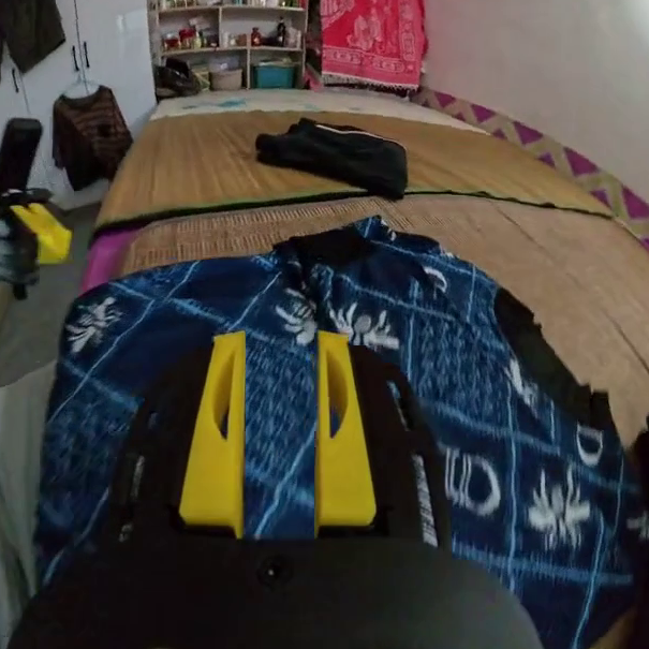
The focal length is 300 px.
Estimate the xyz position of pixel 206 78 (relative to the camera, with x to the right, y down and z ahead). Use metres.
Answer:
(-0.864, -1.986, 1.847)

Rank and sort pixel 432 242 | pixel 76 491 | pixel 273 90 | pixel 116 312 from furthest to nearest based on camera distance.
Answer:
pixel 273 90
pixel 432 242
pixel 116 312
pixel 76 491

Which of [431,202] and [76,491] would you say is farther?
[431,202]

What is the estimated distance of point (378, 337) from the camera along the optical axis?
290mm

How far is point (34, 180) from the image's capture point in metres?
1.47

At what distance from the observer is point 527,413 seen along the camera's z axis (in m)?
0.26

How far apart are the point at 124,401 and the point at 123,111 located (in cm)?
225.8

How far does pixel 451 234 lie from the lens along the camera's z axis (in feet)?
1.55

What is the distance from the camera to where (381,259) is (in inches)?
14.44

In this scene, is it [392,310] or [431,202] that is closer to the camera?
[392,310]

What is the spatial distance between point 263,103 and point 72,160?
1.50m

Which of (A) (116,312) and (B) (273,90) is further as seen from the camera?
(B) (273,90)

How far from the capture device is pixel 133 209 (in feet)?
1.38

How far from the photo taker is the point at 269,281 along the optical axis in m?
0.32

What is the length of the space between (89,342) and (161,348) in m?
0.08

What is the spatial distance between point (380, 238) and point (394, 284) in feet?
0.32

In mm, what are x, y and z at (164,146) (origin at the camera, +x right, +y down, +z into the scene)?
(-421, -497, 675)

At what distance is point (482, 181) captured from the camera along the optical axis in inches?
28.97

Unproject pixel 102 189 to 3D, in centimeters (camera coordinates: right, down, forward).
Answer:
(-163.3, -105.1, 175.9)

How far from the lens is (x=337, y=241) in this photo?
1.234 feet

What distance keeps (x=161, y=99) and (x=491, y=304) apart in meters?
2.31

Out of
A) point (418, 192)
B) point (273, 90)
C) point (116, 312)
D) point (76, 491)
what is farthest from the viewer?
point (273, 90)

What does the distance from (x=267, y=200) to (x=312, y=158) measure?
17.5cm
